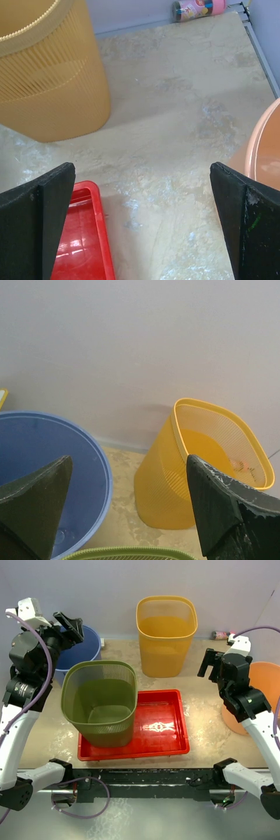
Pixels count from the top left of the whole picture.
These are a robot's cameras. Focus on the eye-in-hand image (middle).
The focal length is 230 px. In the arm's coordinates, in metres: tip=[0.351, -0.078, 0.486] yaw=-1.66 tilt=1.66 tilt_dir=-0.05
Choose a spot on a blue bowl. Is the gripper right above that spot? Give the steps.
Blue bowl: at (21, 467)
Spot straight below the gripper: (72, 550)
Offset right in the image ~ -0.113 m
Offset up in the image ~ 0.186 m
Image right, in the arm's axes = (cos(yaw), sin(yaw)) = (cos(-1.66), sin(-1.66)) = (-0.089, -0.996)
Image up, in the arm's axes = (-sin(yaw), cos(yaw)) = (0.996, -0.089)
Move = offset right * image right + offset up * image up = -0.113 * (-0.089, -0.996) + 0.186 * (0.996, -0.089) = (0.195, 0.096) m
Target = tip + move = (0.351, -0.078) + (0.195, 0.096) = (0.546, 0.018) m
Distance to move = sqrt(0.195**2 + 0.096**2) = 0.217 m
Lined up (within 0.02 m)? 0.217 >= 0.02, so no
